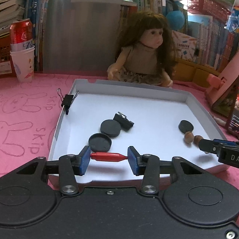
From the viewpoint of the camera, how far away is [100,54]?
392mm

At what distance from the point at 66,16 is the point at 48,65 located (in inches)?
6.62

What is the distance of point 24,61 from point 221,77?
61.6 centimetres

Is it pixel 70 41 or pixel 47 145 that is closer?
pixel 47 145

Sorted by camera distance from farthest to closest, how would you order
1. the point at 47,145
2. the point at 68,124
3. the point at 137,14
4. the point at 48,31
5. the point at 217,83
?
the point at 217,83 > the point at 48,31 > the point at 137,14 > the point at 68,124 > the point at 47,145

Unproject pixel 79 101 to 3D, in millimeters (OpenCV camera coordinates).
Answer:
(-83, -38, 277)

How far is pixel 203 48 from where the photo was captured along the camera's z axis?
42.3 cm

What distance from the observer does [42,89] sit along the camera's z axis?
0.975 feet

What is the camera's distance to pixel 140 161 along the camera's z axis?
10.5 cm

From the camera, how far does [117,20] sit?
33.8cm

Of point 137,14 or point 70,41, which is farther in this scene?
point 70,41

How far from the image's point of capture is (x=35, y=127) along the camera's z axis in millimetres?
204

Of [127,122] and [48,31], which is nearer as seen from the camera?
[127,122]

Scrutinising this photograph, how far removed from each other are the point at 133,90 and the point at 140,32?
15.2 centimetres

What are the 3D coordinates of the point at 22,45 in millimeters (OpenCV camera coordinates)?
(-248, -191, 250)

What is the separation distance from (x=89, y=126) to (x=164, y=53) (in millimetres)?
293

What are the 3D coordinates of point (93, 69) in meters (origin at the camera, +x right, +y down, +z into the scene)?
(-0.082, -0.157, 0.409)

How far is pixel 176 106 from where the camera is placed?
0.33 metres

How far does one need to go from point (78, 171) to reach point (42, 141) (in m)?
0.13

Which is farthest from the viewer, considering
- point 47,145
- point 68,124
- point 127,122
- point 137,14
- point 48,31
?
point 48,31

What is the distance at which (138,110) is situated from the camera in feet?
0.95

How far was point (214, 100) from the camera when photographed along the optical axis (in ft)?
1.14

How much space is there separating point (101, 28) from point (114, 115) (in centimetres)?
28.7
